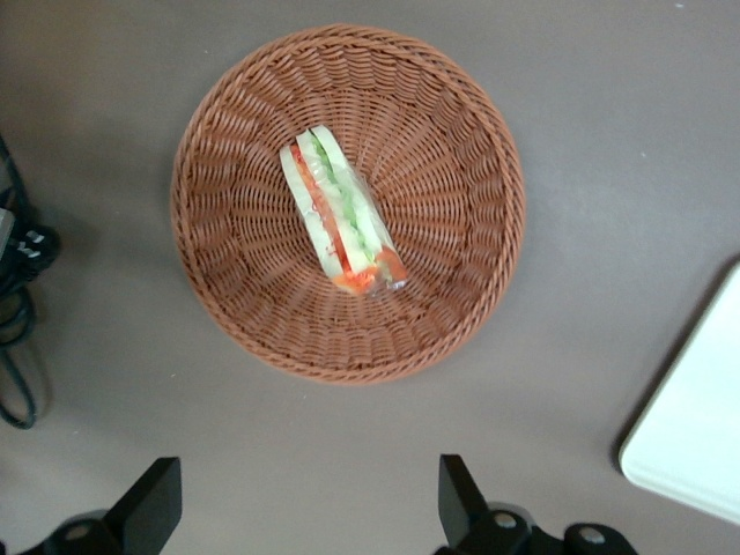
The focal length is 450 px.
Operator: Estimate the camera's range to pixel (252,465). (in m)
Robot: 0.489m
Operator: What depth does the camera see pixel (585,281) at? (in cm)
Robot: 42.7cm
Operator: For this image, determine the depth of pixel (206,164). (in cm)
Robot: 37.8cm
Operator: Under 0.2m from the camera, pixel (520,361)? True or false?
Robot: false
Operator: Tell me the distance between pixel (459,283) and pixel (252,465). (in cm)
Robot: 30.1cm
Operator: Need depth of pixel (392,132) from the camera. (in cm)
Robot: 38.6cm
